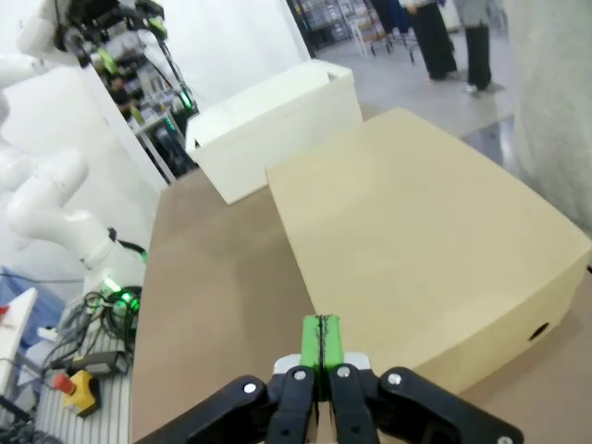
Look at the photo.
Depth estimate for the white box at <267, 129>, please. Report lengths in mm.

592

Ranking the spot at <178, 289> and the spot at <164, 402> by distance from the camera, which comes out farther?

spot at <178, 289>

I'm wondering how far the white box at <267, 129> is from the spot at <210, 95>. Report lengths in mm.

1322

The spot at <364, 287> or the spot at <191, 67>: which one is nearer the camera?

spot at <364, 287>

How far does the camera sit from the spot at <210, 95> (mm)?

1724

